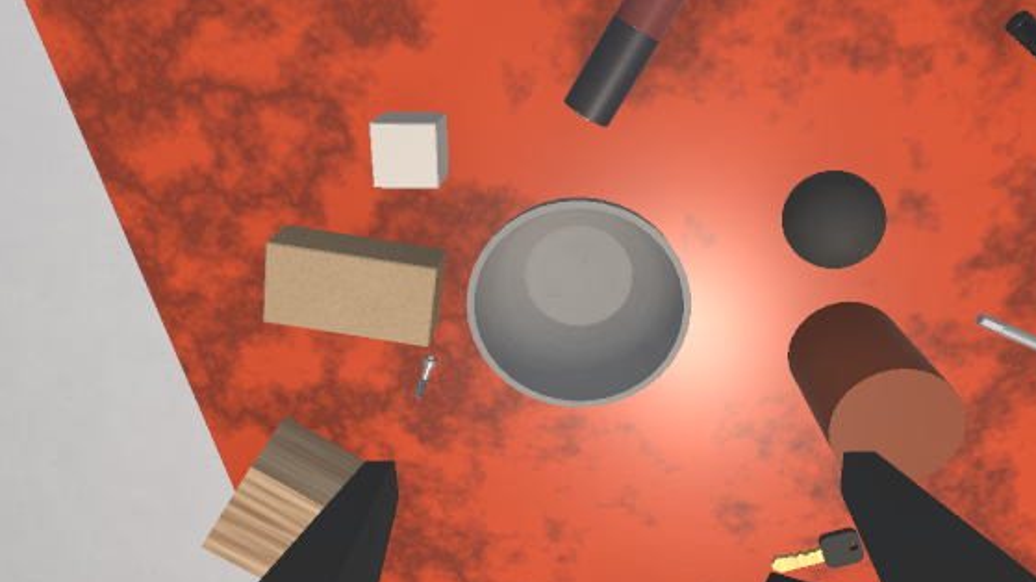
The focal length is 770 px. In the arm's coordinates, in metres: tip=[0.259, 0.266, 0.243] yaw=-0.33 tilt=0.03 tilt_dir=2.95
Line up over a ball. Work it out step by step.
Ball: at (834, 219)
Spot straight below the gripper: (599, 211)
Gap right in the image ≈ 0.089 m
Gap up in the image ≈ 0.002 m
Image right, in the arm's axes = (cos(yaw), sin(yaw)) = (cos(-0.33), sin(-0.33)) = (0.946, -0.324)
Image up, in the arm's axes = (-sin(yaw), cos(yaw)) = (0.324, 0.946)
Move = gap right × image right + gap up × image up = 0.089 × (0.946, -0.324) + 0.002 × (0.324, 0.946) = (0.085, -0.027) m
Target = tip + move = (0.259, 0.266) + (0.085, -0.027) = (0.344, 0.239) m
Length of the move = √(0.085² + (-0.027)²) = 0.089 m
Lined up before the move (within 0.02 m)? 0.089 ≥ 0.02, so no
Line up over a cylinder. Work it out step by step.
Cylinder: at (875, 390)
Spot straight below the gripper: (599, 211)
Gap right in the image ≈ 0.102 m
Gap up in the image ≈ -0.057 m
Image right, in the arm's axes = (cos(yaw), sin(yaw)) = (cos(-0.33), sin(-0.33)) = (0.946, -0.324)
Image up, in the arm's axes = (-sin(yaw), cos(yaw)) = (0.324, 0.946)
Move = gap right × image right + gap up × image up = 0.102 × (0.946, -0.324) + (-0.057) × (0.324, 0.946) = (0.078, -0.087) m
Target = tip + move = (0.259, 0.266) + (0.078, -0.087) = (0.337, 0.179) m
Length of the move = √(0.078² + (-0.087)²) = 0.117 m
Lined up before the move (within 0.02 m)? 0.117 ≥ 0.02, so no
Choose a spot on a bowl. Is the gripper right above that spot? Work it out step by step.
Bowl: at (579, 303)
Spot straight below the gripper: (599, 211)
Gap right in the image ≈ -0.008 m
Gap up in the image ≈ -0.046 m
Image right, in the arm's axes = (cos(yaw), sin(yaw)) = (cos(-0.33), sin(-0.33)) = (0.946, -0.324)
Image up, in the arm's axes = (-sin(yaw), cos(yaw)) = (0.324, 0.946)
Move = gap right × image right + gap up × image up = -0.008 × (0.946, -0.324) + (-0.046) × (0.324, 0.946) = (-0.022, -0.041) m
Target = tip + move = (0.259, 0.266) + (-0.022, -0.041) = (0.237, 0.225) m
Length of the move = √((-0.022)² + (-0.041)²) = 0.047 m
Lined up (within 0.02 m)? 0.047 ≥ 0.02, so no
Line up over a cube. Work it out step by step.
Cube: at (410, 151)
Spot straight below the gripper: (599, 211)
Gap right in the image ≈ -0.075 m
Gap up in the image ≈ 0.029 m
Image right, in the arm's axes = (cos(yaw), sin(yaw)) = (cos(-0.33), sin(-0.33)) = (0.946, -0.324)
Image up, in the arm's axes = (-sin(yaw), cos(yaw)) = (0.324, 0.946)
Move = gap right × image right + gap up × image up = -0.075 × (0.946, -0.324) + 0.029 × (0.324, 0.946) = (-0.062, 0.052) m
Target = tip + move = (0.259, 0.266) + (-0.062, 0.052) = (0.197, 0.318) m
Length of the move = √((-0.062)² + 0.052²) = 0.081 m
Lined up before the move (within 0.02 m)? 0.081 ≥ 0.02, so no
